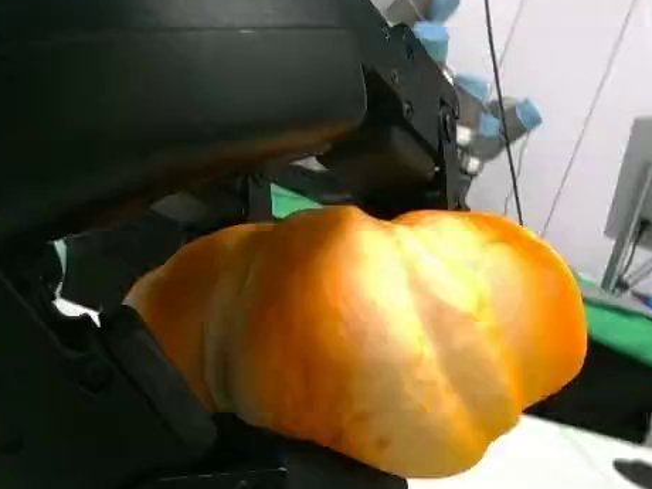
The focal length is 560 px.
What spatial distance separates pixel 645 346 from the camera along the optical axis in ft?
2.423

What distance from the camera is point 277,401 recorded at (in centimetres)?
9.1

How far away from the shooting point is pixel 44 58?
0.195 ft

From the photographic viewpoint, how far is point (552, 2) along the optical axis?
185.2cm

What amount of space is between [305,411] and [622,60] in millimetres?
2167

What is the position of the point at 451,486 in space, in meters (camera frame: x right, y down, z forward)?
(0.084, 0.164, 0.361)

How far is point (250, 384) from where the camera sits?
0.093m

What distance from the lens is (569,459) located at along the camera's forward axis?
453 millimetres

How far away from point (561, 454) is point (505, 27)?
172.9cm

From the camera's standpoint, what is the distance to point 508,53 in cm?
188.4

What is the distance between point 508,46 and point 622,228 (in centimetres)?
85.3

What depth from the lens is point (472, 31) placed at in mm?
1831

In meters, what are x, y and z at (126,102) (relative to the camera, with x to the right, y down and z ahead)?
(-0.021, -0.015, 0.062)

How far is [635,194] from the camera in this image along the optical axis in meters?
1.338

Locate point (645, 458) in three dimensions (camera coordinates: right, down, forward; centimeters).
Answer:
(30.8, 20.7, 50.0)
